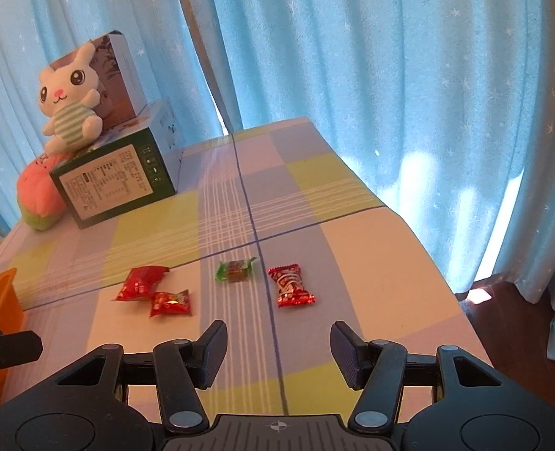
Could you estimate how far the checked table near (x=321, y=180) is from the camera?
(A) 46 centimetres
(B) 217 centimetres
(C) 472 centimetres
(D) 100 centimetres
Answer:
A
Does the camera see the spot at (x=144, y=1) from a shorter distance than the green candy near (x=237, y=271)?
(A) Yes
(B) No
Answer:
B
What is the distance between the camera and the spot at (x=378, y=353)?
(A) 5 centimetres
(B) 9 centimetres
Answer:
B
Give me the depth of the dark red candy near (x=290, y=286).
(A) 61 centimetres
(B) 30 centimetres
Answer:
B
